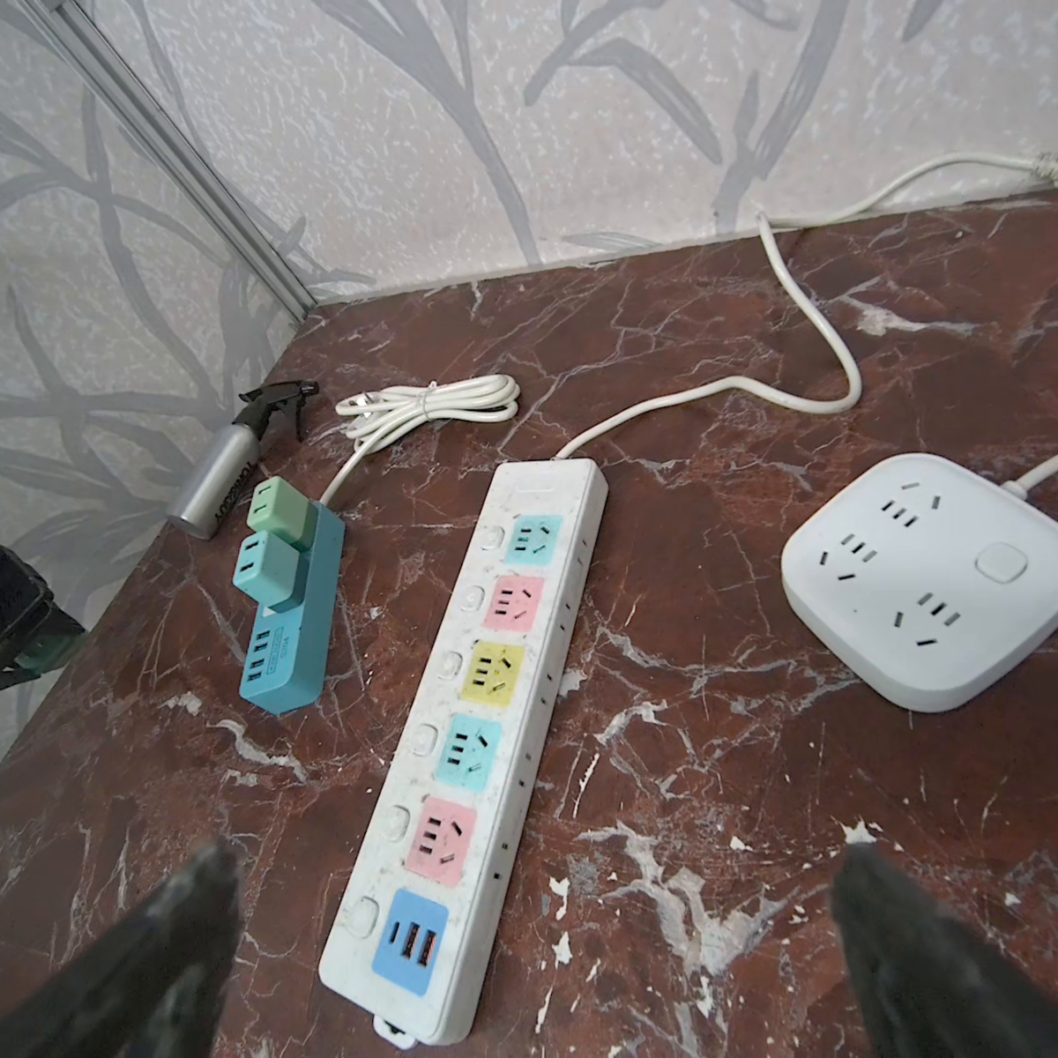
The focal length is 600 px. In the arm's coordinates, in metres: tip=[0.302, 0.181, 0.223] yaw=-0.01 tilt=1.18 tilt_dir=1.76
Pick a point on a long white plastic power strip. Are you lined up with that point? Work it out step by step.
Long white plastic power strip: pixel (406, 953)
Where the gripper would land if lowered vertically: (752, 968)
Offset right in the picture ≈ -0.152 m
Offset up in the picture ≈ 0.010 m
Picture right, in the arm's axes = (cos(yaw), sin(yaw)) = (cos(-0.01), sin(-0.01)) = (1.000, -0.010)
Picture up, in the arm's axes = (-sin(yaw), cos(yaw)) = (0.010, 1.000)
Move = offset right × picture right + offset up × picture up = -0.152 × (1.000, -0.010) + 0.010 × (0.010, 1.000) = (-0.152, 0.012) m
Goal = tip + move = (0.302, 0.181) + (-0.152, 0.012) = (0.150, 0.193) m
Length of the move = √((-0.152)² + 0.012²) = 0.152 m
Lined up (within 0.02 m)? 0.152 ≥ 0.02, so no
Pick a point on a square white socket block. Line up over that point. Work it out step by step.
Square white socket block: pixel (930, 575)
Where the gripper would land if lowered vertically: (752, 968)
Offset right in the picture ≈ 0.115 m
Offset up in the picture ≈ 0.130 m
Picture right, in the arm's axes = (cos(yaw), sin(yaw)) = (cos(-0.01), sin(-0.01)) = (1.000, -0.010)
Picture up, in the arm's axes = (-sin(yaw), cos(yaw)) = (0.010, 1.000)
Move = offset right × picture right + offset up × picture up = 0.115 × (1.000, -0.010) + 0.130 × (0.010, 1.000) = (0.116, 0.129) m
Goal = tip + move = (0.302, 0.181) + (0.116, 0.129) = (0.418, 0.310) m
Length of the move = √(0.116² + 0.129²) = 0.173 m
Already lined up (within 0.02 m)? 0.173 ≥ 0.02, so no
